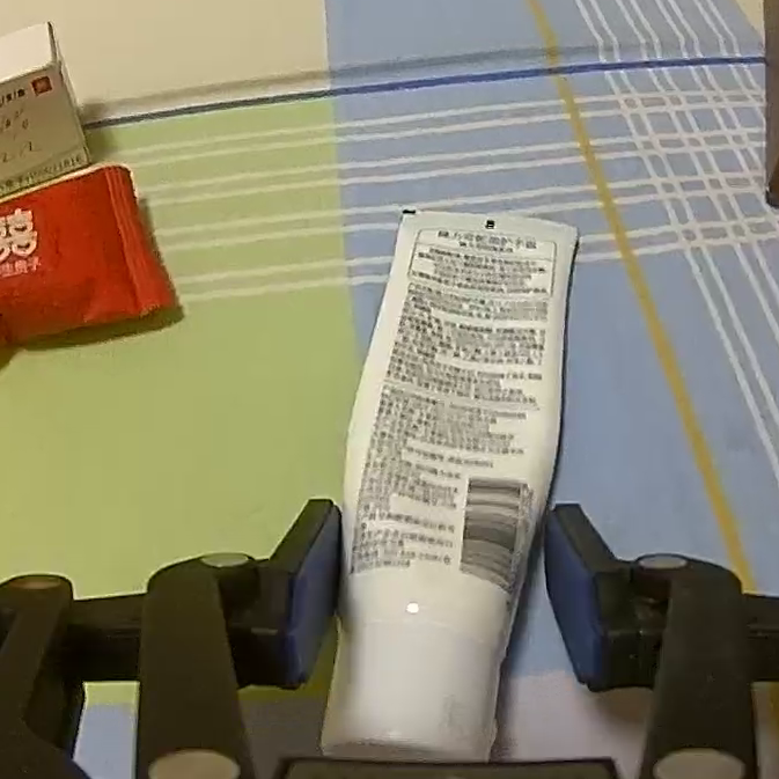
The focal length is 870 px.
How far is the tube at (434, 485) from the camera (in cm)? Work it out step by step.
Actual size ≈ 3.9 cm
Edge pixels: (342, 477), (549, 496)
Size in the image = √((549 − 342)² + (496 − 477)²) = 208 px
Depth = focal length × actual size / size in the image = 870 × 3.9 / 208 = 16.3 cm
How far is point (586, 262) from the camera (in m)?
0.217
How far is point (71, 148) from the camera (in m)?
0.231
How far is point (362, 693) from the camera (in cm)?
13.2
